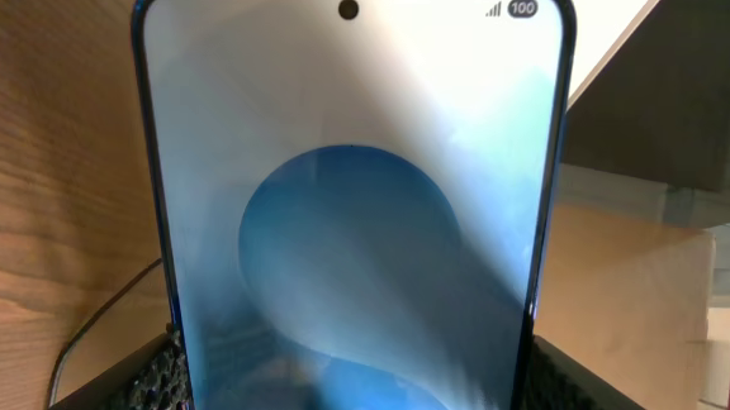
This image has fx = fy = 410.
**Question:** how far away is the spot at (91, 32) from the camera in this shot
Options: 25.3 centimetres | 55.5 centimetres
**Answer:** 25.3 centimetres

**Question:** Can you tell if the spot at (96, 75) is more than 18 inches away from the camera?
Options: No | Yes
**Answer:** No

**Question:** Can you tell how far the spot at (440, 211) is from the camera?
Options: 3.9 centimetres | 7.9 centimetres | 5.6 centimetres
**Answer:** 7.9 centimetres

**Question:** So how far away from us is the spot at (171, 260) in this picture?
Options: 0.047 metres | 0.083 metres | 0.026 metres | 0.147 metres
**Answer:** 0.083 metres

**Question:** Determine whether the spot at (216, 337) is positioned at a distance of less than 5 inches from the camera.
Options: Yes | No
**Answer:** Yes

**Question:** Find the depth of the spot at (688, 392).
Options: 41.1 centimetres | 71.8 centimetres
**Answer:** 71.8 centimetres

